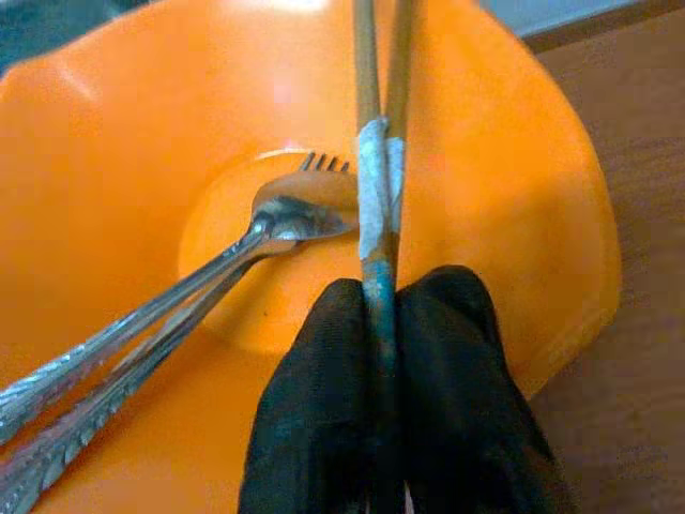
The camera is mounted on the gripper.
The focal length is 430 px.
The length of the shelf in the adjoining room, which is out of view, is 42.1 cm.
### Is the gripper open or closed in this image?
The gripper is closed on the thin sticks.

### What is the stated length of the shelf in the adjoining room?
42.1 cm

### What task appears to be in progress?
Moving utensils into or out of a bowl.

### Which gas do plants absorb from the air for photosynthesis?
Plants absorb carbon dioxide for photosynthesis.

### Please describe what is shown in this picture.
A black two-fingered gripper holds a pair of thin wooden sticks, partly wrapped in pale tape, over an orange bowl containing a metal fork and spoon.

### What distance is the spoon at <284, 213> from the camera at? [centimeters]
16.0

